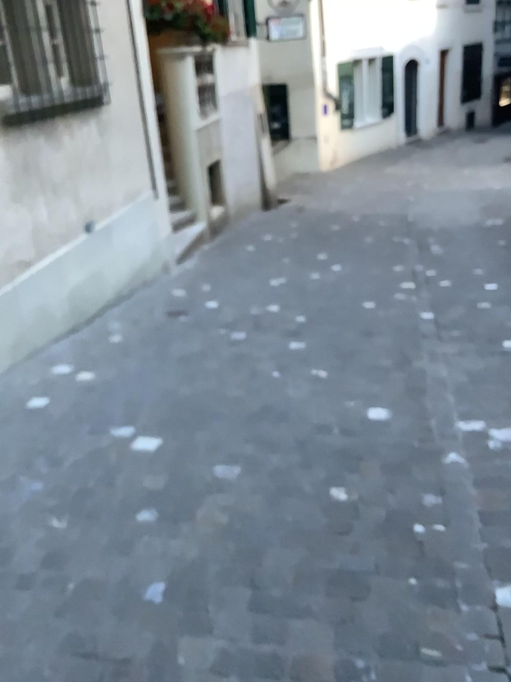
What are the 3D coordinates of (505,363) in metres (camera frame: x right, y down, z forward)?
(1.35, 0.12, 3.64)

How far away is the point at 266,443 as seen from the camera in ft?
9.29

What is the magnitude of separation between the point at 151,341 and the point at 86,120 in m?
1.78

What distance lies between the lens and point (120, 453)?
279 cm

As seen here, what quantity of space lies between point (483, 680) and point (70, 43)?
14.9 ft

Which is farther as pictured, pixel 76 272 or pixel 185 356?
pixel 76 272

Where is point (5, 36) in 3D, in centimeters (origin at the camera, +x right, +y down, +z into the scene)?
(-144, -175, 380)

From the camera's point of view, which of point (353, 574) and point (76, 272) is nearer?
point (353, 574)

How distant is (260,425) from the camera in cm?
302

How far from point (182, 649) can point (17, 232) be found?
294 cm

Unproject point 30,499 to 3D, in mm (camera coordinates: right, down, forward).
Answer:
(-814, 573, 2448)

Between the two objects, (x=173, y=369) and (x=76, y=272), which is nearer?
(x=173, y=369)

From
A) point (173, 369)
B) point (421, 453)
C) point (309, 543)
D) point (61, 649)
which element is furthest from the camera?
point (173, 369)

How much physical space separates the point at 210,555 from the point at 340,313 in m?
2.88

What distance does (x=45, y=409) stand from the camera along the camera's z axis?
129 inches

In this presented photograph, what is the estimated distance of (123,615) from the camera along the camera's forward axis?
6.03 feet

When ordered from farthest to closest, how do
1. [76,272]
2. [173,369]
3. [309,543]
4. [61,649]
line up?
1. [76,272]
2. [173,369]
3. [309,543]
4. [61,649]

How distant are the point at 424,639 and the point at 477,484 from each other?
0.83 meters

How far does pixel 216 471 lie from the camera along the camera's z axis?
2608mm

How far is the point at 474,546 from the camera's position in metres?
2.10

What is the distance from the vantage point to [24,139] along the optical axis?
4.01 meters

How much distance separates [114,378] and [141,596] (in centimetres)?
191

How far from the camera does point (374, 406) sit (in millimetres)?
3181
